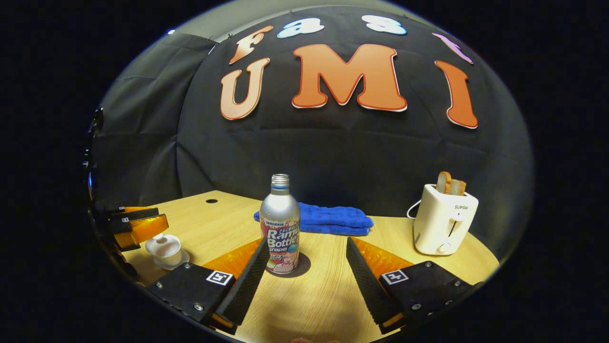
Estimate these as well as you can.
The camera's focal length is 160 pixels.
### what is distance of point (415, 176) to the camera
0.384 m

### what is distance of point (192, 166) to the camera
0.701 m

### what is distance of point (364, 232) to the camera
0.343 m

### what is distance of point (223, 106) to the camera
0.552 m

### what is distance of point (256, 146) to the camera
0.529 m

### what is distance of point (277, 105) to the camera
0.459 m

